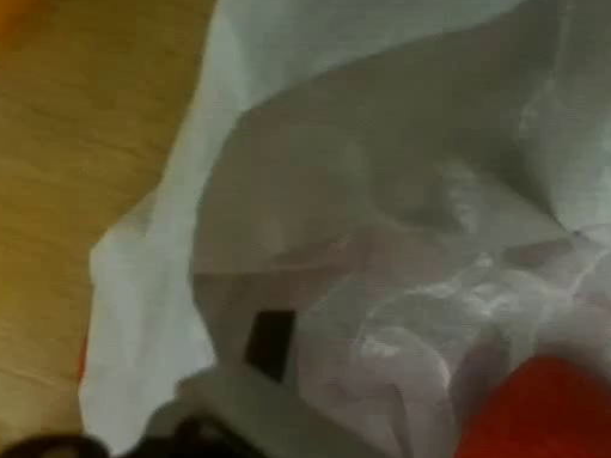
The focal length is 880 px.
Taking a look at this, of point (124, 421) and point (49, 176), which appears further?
point (49, 176)

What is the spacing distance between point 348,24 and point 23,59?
123 mm

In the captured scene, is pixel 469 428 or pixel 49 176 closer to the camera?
pixel 469 428

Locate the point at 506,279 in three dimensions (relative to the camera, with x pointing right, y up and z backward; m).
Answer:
(0.048, -0.012, -0.204)

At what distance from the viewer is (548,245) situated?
0.655ft

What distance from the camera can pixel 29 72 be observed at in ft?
0.729

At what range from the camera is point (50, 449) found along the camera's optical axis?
0.346 feet

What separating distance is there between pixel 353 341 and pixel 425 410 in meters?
0.025

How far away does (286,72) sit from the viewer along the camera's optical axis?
0.127m

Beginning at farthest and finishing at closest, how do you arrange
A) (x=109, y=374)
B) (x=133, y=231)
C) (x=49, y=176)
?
(x=49, y=176) → (x=109, y=374) → (x=133, y=231)

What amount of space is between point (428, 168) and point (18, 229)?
4.42 inches

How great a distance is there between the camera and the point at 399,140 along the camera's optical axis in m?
0.182

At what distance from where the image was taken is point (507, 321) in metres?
0.207

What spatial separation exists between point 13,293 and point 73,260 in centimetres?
2.1

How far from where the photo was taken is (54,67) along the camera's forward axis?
0.220 metres

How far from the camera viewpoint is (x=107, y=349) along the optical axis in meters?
0.201

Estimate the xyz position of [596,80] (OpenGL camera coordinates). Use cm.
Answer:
(6.0, 3.1, -17.8)

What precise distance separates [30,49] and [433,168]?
0.345ft

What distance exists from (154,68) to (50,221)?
50 mm

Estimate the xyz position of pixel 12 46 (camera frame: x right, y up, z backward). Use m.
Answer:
(-0.072, 0.045, -0.222)

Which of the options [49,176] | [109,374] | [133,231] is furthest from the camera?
[49,176]

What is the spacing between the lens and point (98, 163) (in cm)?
22.3

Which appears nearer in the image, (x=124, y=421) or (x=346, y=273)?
(x=124, y=421)
